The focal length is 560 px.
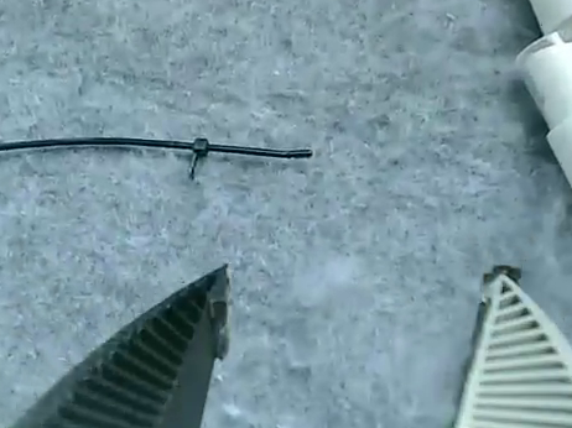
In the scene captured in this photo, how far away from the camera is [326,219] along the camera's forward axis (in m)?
0.167

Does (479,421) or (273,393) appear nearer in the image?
(479,421)

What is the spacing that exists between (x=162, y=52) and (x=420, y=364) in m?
0.125

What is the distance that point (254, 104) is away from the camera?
17.6cm

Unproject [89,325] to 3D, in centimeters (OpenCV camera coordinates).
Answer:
(-5.9, 3.4, 16.6)

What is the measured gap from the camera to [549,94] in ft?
0.520

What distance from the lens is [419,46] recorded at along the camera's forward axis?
0.176 m

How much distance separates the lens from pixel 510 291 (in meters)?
0.122

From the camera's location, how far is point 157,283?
167 mm

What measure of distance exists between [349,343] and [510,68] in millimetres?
95

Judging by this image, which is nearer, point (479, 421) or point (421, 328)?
point (479, 421)

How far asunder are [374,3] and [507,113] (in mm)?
54

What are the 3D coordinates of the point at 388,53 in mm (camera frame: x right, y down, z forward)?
(32, -50, 177)

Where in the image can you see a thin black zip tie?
[145,145]

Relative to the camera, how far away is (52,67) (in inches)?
7.25

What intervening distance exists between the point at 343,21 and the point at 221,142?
0.055 metres

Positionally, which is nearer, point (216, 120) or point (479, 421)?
point (479, 421)

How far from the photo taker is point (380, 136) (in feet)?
0.563
